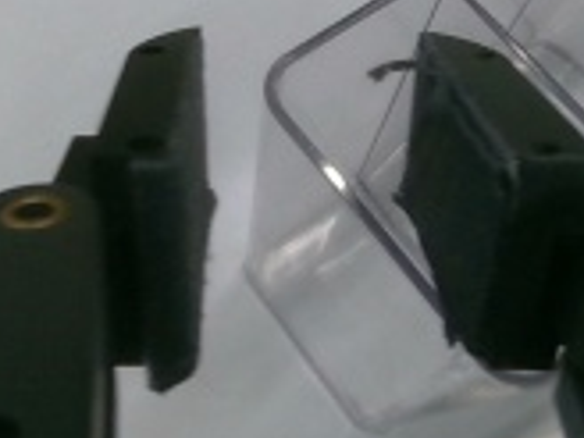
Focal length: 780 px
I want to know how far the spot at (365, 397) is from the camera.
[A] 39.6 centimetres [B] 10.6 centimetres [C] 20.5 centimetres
C
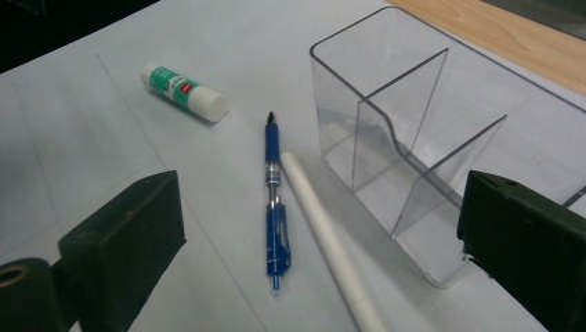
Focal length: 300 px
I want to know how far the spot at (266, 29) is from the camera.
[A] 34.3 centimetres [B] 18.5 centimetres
A
